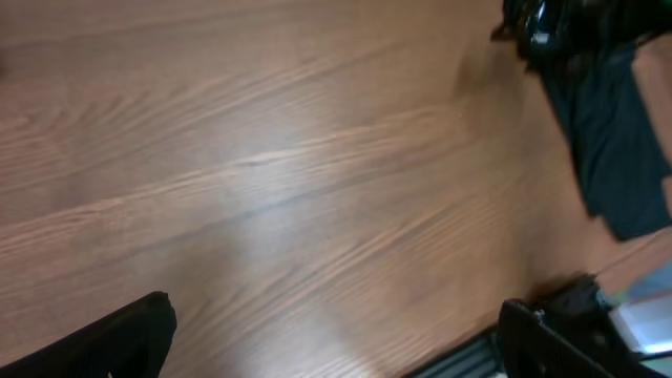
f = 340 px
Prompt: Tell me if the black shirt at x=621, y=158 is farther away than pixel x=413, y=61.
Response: Yes

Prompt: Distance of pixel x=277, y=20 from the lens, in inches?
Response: 20 in

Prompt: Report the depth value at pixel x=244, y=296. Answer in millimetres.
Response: 447 mm

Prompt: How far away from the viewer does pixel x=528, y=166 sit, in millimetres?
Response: 610 mm

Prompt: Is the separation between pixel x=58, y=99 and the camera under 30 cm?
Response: No

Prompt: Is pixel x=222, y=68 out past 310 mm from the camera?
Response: Yes

